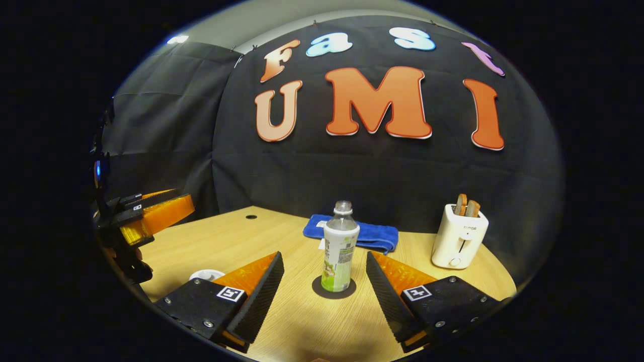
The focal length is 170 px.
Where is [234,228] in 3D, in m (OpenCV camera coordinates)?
(-0.324, 0.176, 0.502)

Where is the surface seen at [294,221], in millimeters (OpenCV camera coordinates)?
(-113, 161, 599)

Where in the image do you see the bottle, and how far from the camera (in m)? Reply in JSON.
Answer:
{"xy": [340, 249], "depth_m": 0.215}

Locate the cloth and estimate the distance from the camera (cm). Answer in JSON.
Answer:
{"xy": [368, 235], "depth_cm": 44.2}

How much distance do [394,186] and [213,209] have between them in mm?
979

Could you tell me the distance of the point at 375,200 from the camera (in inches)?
20.01

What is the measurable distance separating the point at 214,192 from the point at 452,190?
3.721 feet

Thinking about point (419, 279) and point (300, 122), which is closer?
point (419, 279)

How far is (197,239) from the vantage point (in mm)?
380

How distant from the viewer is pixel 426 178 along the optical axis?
0.416m

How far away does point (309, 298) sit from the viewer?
0.737 ft

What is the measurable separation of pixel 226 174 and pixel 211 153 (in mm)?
208

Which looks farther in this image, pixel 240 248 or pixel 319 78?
pixel 319 78

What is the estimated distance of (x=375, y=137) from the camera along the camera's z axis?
45.8 cm

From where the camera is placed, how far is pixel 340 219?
22.5 centimetres

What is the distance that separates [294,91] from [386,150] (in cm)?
44.3

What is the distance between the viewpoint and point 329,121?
511 millimetres

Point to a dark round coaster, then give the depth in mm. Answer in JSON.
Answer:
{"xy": [335, 295], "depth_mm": 235}

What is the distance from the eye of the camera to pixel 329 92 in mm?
486

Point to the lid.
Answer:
[206, 274]

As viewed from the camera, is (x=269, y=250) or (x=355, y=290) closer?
(x=355, y=290)
